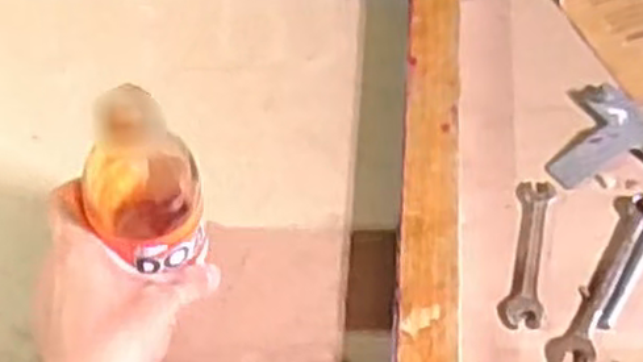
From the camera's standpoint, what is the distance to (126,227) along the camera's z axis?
52.4cm

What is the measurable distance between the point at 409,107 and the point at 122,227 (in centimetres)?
23.0

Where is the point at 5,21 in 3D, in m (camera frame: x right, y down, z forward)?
(-0.238, -0.120, 0.706)

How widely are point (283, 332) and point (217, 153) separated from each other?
14.3 cm

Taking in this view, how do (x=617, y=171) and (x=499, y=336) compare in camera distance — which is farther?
(x=617, y=171)

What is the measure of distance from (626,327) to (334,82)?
26.8cm

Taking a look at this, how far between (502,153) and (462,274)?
0.349 ft

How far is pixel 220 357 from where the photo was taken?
57.7cm

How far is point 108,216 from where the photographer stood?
1.711 ft

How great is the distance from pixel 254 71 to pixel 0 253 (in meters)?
0.228

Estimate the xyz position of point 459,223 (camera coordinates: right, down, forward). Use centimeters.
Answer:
(9.1, 2.8, 62.6)

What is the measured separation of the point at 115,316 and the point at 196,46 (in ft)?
0.905

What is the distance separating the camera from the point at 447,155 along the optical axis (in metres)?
0.636

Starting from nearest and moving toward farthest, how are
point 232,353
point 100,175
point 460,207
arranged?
1. point 100,175
2. point 232,353
3. point 460,207

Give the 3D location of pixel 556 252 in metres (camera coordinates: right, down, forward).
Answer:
(0.154, 0.047, 0.623)

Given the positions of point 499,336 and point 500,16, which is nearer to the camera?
point 499,336

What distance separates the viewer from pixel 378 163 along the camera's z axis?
0.664m

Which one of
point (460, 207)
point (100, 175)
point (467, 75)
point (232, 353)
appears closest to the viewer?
point (100, 175)

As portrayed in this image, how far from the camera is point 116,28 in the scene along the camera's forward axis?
2.355ft

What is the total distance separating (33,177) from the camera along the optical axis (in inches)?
26.26

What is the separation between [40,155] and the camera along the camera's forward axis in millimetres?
670

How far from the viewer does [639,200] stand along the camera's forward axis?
0.646 meters
